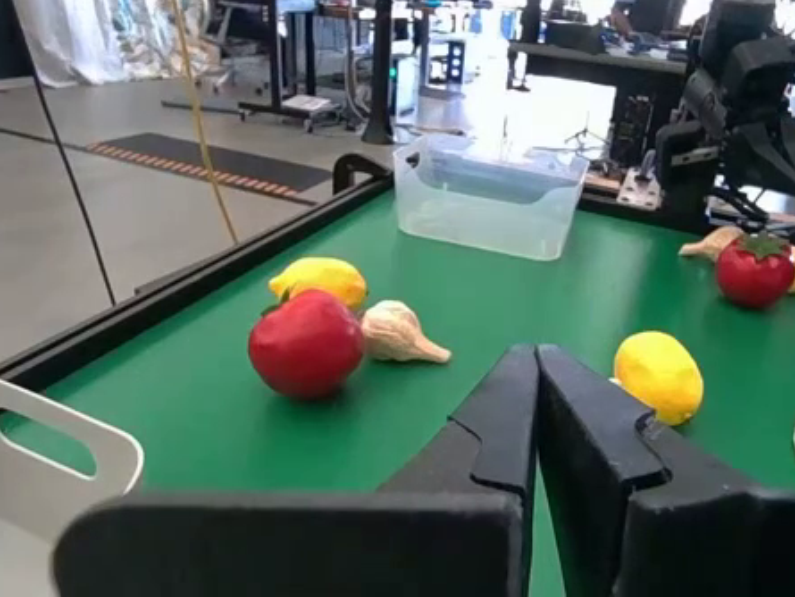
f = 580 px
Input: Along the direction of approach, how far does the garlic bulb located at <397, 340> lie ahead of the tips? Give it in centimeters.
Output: 26.1 cm
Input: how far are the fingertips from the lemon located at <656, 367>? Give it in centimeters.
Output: 27.8 cm
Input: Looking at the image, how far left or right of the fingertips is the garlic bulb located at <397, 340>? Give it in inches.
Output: Left by 2.6 in
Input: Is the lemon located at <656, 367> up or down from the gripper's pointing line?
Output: Down
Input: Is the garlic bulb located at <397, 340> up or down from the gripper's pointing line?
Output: Down
